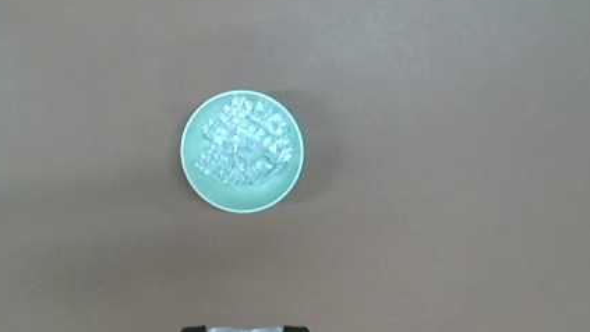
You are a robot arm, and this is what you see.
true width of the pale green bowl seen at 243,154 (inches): 5.3
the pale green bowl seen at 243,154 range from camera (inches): 24.0
